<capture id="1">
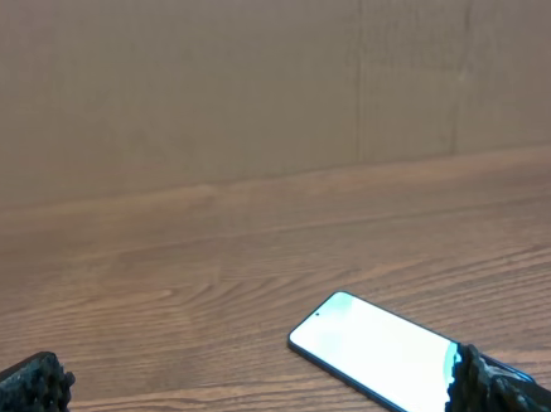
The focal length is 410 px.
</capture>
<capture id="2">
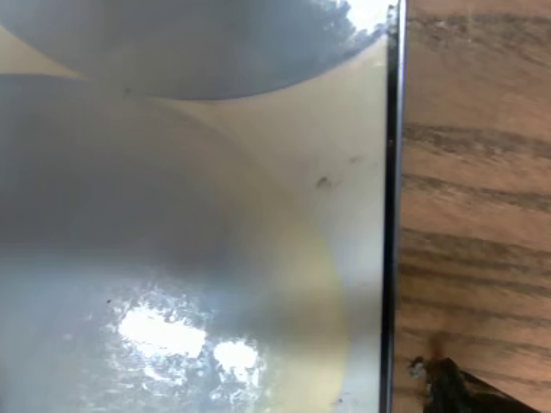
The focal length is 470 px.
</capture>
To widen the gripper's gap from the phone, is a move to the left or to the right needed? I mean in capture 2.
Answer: right
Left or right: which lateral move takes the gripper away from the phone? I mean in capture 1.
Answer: left
